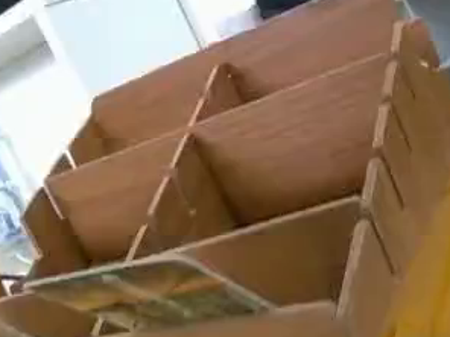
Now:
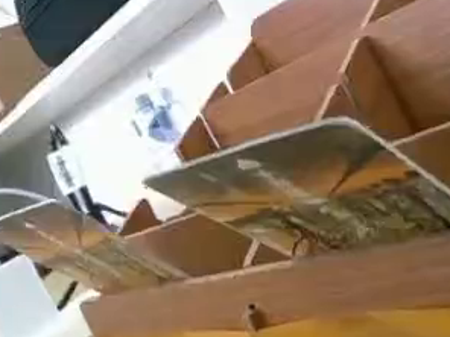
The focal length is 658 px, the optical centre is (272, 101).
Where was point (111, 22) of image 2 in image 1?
out of view
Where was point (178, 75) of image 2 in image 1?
[4, 111]
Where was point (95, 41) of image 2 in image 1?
out of view
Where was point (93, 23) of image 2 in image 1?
out of view
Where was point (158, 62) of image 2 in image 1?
out of view
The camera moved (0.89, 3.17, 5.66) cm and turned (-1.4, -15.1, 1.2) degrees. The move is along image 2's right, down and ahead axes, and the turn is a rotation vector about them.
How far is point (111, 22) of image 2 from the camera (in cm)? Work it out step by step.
Same point in image 1: out of view, so can't triangulate
Depth by eye ≈ 70.0 cm
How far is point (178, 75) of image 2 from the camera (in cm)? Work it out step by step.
Same point in image 1: (4, 111)
Lens distortion: small
With the camera's turn undone = (4, 111) rotated by (1.4, 15.1, -1.2) degrees = (191, 98)
Parallax in y = 98 - 75 = 23 px
Pixels from centre = 98 - 101 = -3 px
Depth = (focal length · move down - pixels from centre · move ahead) / parallax = (658 · 3.17 - (-3) · 5.66) / 23 = (2085.86 - (-16.98)) / 23 = 2102.84 / 23 = 91.4 cm
